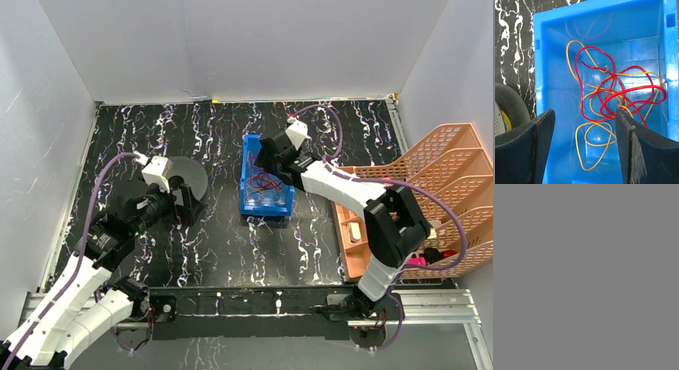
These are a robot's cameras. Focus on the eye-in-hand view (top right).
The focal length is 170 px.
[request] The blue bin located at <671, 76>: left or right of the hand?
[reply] right
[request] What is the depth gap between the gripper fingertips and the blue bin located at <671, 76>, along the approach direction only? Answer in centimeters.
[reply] 2.0
